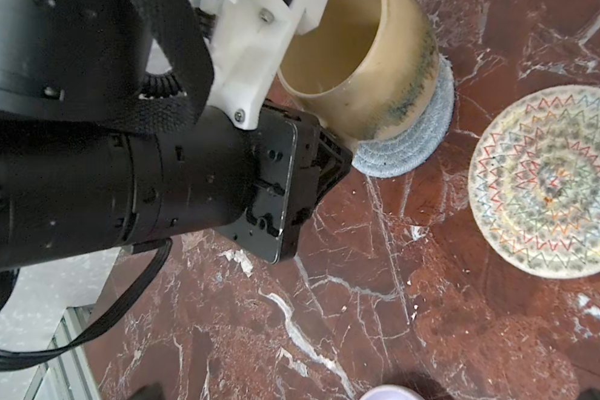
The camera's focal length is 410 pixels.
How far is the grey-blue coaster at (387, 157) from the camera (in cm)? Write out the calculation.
Physical size ≈ 8.8 cm
Edge pixels: (371, 175), (454, 85)
Size in the image = √((454 - 371)² + (175 - 85)²) = 122 px
Distance from the camera = focal length · physical size / size in the image = 410 · 8.8 / 122 = 29.6 cm
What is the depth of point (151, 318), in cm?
45.3
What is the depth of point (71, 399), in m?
0.509
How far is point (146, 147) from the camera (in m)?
0.157
